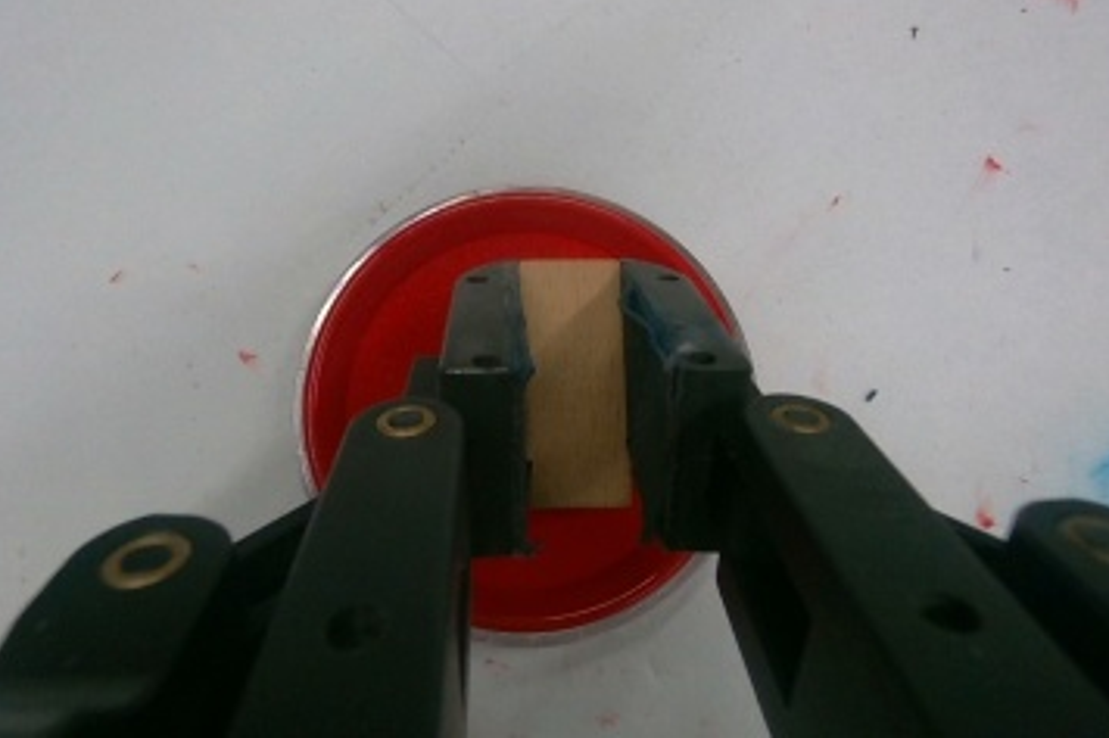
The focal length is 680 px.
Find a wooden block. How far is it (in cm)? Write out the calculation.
Pixel: (571, 288)
Edges: (571, 264), (581, 506)
Size in the image = √((581 - 571)² + (506 - 264)²) = 242 px
True size ≈ 3.7 cm
Depth = focal length × true size / size in the image = 680 × 3.7 / 242 = 10.4 cm
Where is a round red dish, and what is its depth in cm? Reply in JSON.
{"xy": [590, 574], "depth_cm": 11.2}
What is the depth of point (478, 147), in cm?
14.1
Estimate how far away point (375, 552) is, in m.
0.059
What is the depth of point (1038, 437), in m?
0.128
